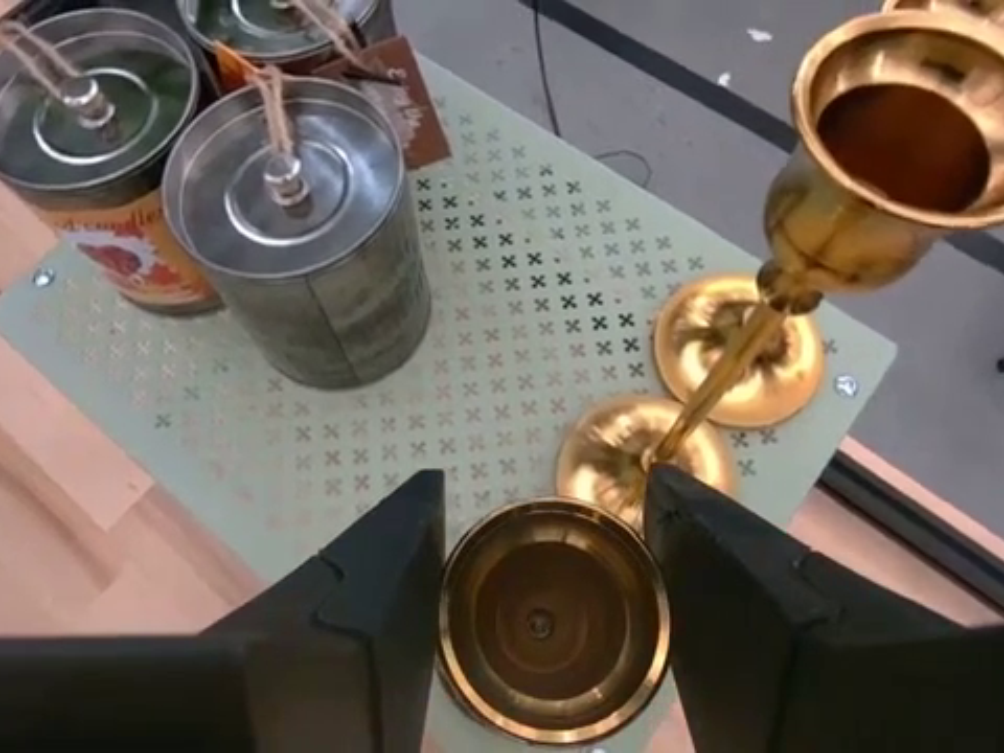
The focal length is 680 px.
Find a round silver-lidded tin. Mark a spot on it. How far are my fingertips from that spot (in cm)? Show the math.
Where the fingertips would meet: at (546, 498), depth: about 10.9 cm
Round silver-lidded tin: at (291, 226), depth: about 20.8 cm
Forward = object depth - fingertip depth = 20.8 - 10.9 = 9.9 cm
Right of the fingertips: about -6.8 cm
Down from the fingertips: about -6.6 cm
Straight-line distance = sqrt(forward^2 + right^2 + down^2) = sqrt(9.9^2 + (-6.8)^2 + (-6.6)^2) = 13.7 cm
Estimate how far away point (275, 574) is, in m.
0.255
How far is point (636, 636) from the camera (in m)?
0.094
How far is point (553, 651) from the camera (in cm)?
9.7
